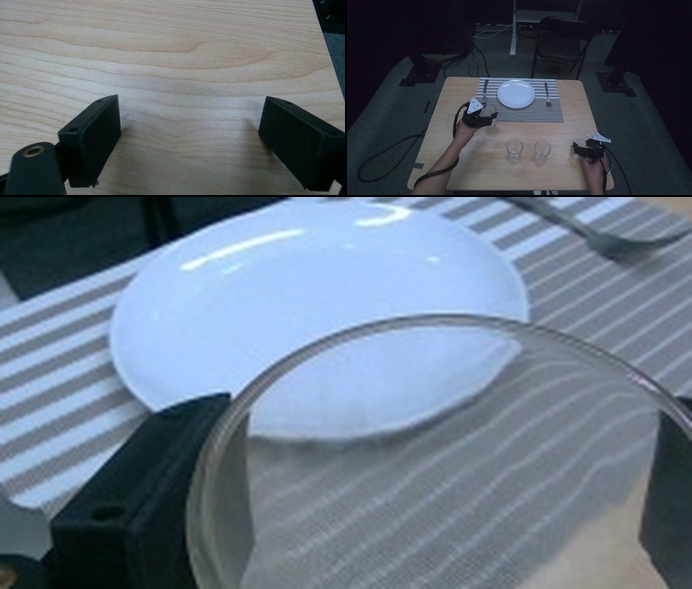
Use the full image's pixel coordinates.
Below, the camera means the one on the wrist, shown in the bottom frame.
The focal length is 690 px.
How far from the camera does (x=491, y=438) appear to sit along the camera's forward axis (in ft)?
0.375

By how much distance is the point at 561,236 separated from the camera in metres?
0.406

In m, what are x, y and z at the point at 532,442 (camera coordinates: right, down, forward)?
(0.031, 0.008, 0.111)

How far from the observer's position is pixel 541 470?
0.113 meters

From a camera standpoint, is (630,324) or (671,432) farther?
(630,324)

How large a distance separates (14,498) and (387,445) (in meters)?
0.221

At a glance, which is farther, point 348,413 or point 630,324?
point 630,324

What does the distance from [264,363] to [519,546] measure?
0.219 metres

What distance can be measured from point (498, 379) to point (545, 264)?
0.984 feet

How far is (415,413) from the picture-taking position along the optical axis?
0.111 m

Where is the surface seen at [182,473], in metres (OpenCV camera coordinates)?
(-0.019, 0.010, 0.083)

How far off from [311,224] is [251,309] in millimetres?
75

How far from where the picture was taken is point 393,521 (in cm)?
12.8

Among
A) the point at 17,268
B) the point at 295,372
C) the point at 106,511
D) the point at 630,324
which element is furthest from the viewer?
the point at 17,268

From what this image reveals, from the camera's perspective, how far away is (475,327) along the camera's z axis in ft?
0.335

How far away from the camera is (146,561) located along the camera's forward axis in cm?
7.2

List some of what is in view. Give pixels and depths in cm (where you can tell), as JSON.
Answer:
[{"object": "white plate", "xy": [320, 300], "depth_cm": 36.2}, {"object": "glass", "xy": [601, 458]}]

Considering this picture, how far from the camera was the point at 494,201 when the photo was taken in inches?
17.38
